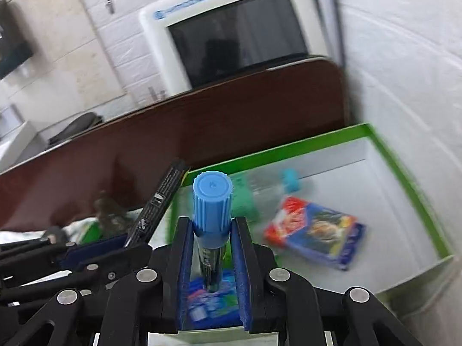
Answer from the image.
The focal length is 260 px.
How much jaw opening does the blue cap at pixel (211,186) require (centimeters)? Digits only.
1.5
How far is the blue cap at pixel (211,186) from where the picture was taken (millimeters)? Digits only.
102
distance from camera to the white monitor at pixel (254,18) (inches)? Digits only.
11.2
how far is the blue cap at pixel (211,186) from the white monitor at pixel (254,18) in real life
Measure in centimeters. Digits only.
26.0
